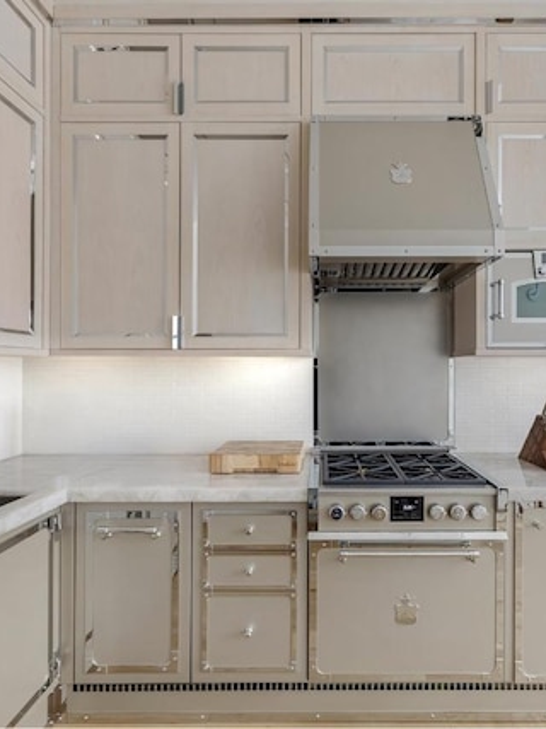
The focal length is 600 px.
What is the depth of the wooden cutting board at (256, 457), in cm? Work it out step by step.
Opposite edges: (208, 458), (304, 457)
Actual span: about 38.1 cm
Span in the image = sqrt((304 - 208)^2 + (458 - 457)^2) = 96 px
Depth = focal length * actual span / span in the image = 600 * 38.1 / 96 = 238.1 cm
